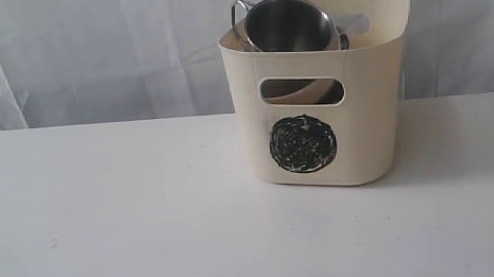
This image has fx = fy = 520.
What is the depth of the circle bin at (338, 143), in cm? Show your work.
Real size ≈ 15.6 cm
Edge pixels: (229, 85), (397, 89)
Size in pixels = √((397 − 229)² + (89 − 85)²) = 168 px
Distance from the camera = focal length × real size / size in pixels = 520 × 15.6 / 168 = 48.3 cm
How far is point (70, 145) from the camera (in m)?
0.684
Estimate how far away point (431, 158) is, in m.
0.561
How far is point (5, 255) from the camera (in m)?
0.477
